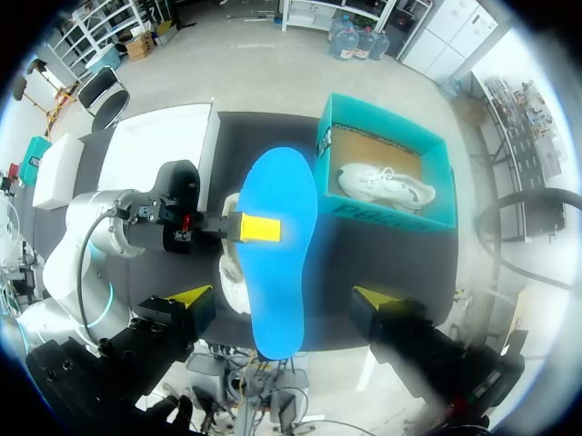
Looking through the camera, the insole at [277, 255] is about nineteen centimetres away.
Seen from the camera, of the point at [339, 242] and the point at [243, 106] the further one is the point at [243, 106].
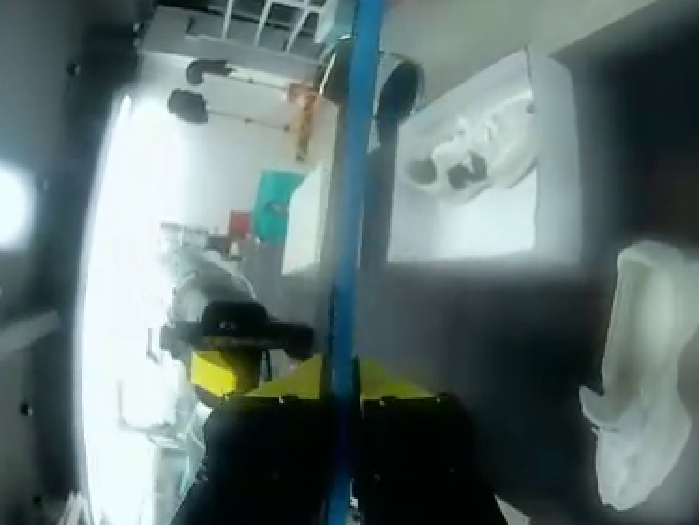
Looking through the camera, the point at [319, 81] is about four hundred fifty-five centimetres away.
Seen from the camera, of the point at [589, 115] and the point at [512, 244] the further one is the point at [512, 244].
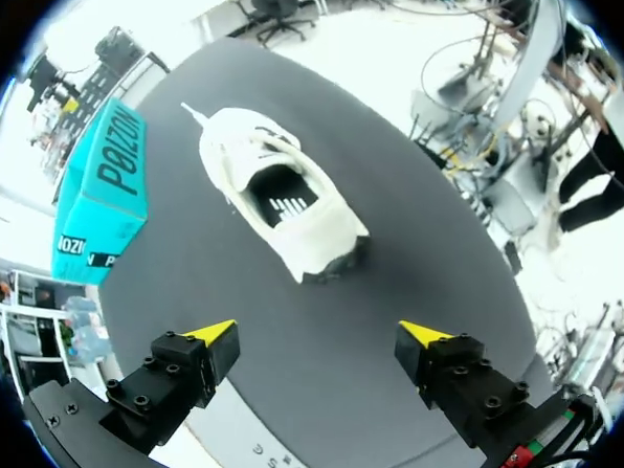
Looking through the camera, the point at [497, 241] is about seventy-three centimetres away.
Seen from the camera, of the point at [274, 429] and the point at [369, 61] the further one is the point at [369, 61].
